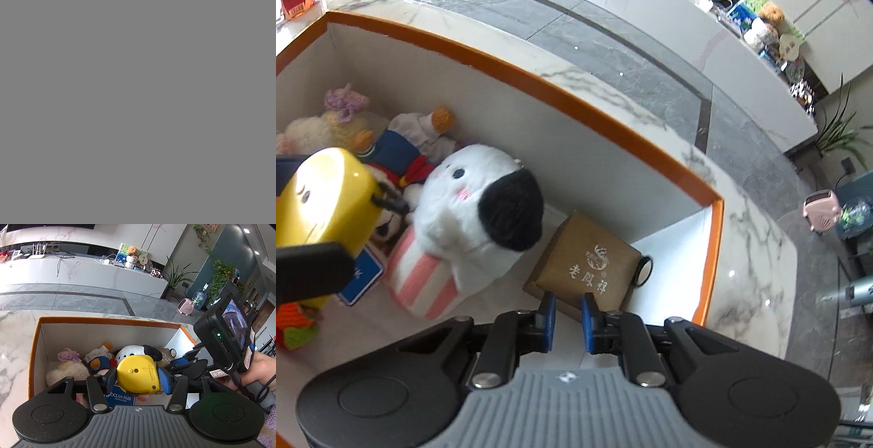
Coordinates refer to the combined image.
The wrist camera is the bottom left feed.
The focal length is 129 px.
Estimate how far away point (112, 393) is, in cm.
16.8
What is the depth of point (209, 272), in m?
2.025
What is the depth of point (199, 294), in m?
2.206
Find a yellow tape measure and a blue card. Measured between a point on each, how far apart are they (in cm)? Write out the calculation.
Yellow tape measure: pixel (138, 374), depth ≈ 13.8 cm
Blue card: pixel (120, 397), depth ≈ 17.4 cm
Difference in the image plane ≈ 5.4 cm
Depth difference = 17.4 - 13.8 = 3.6 cm
Total distance = √(difference in the image plane² + depth difference²) = √(5.4² + 3.6²) = 6.5 cm
